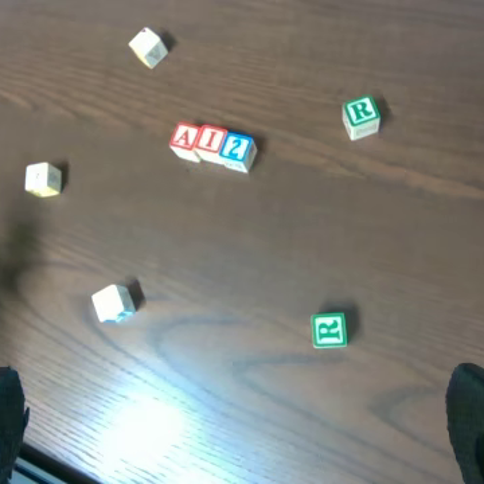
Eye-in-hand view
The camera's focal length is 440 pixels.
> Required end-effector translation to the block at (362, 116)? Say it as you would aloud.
Right by thirteen centimetres, up by zero centimetres and forward by thirty-eight centimetres
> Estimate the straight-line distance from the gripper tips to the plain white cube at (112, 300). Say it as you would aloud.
Thirty-nine centimetres
